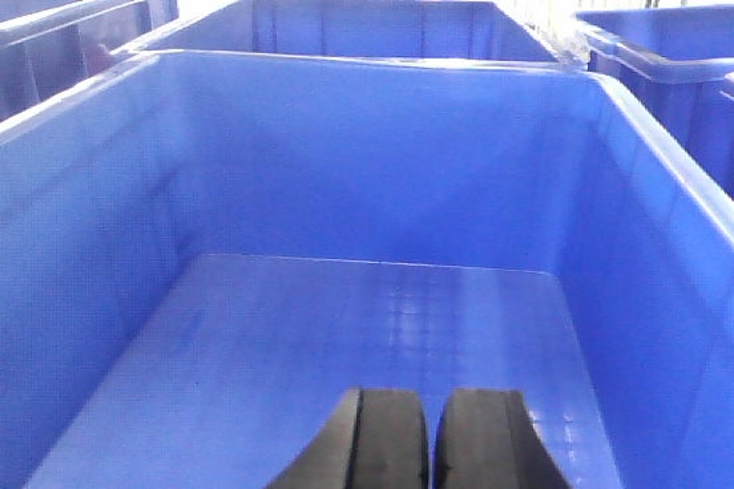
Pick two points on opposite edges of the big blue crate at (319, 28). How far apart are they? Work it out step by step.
Actual size ≈ 36.6 cm
Edge pixels: (168, 26), (530, 31)
Size in the image = sqrt((530 - 168)^2 + (31 - 26)^2) = 362 px
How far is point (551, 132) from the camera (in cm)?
46.8
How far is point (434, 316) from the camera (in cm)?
46.4
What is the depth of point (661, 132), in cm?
35.1
